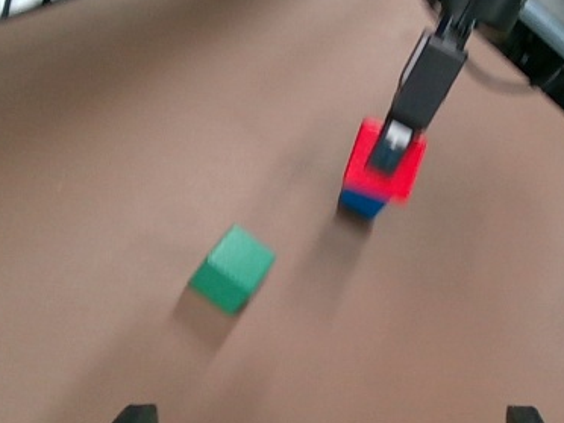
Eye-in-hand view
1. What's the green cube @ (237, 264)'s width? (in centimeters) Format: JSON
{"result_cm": 4.9}
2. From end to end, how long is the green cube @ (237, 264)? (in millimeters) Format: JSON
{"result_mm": 68}
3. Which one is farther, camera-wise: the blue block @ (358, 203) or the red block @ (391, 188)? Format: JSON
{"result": "blue block"}
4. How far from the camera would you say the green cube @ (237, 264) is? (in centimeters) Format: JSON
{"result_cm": 51.6}
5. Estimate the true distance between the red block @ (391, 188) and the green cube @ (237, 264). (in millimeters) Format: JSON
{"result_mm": 152}
